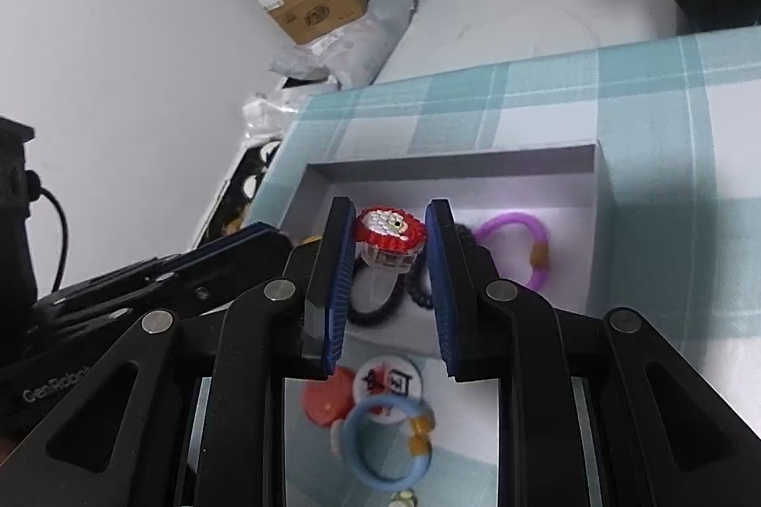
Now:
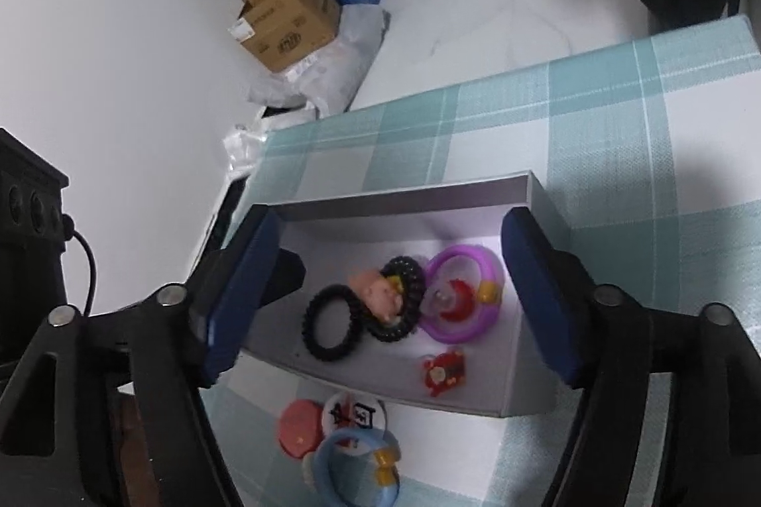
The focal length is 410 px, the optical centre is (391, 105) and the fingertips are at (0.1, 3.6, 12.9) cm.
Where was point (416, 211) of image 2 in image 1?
[469, 176]
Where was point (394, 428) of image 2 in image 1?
[429, 396]
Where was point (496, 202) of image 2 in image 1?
[557, 170]
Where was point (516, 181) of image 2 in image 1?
[582, 149]
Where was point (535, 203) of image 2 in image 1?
[599, 173]
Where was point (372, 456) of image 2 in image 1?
[406, 425]
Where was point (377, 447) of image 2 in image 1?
[412, 415]
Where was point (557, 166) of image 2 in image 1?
[605, 145]
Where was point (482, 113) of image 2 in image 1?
[531, 91]
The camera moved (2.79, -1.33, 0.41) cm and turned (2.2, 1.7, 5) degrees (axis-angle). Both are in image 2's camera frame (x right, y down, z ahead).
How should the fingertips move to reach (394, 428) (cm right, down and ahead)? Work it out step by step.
In image 1: (429, 396)
Lens distortion: too large to triangulate
Depth ≈ 16.8 cm
Right of the camera ≈ 0.1 cm
Down from the camera ≈ 17.3 cm
Offset = (right, down, depth) - fingertips = (0.1, 17.3, 16.8) - (0.1, 3.6, 12.9) = (0.0, 13.7, 3.9) cm
Would the fingertips close on that exact spot? no
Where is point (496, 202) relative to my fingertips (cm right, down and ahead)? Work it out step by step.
In image 1: (557, 170)
Lens distortion: too large to triangulate
Depth ≈ 18.0 cm
Right of the camera ≈ 4.8 cm
Down from the camera ≈ 4.5 cm
Offset = (right, down, depth) - fingertips = (4.8, 4.5, 18.0) - (0.1, 3.6, 12.9) = (4.7, 0.9, 5.1) cm
Would the fingertips close on that exact spot? no
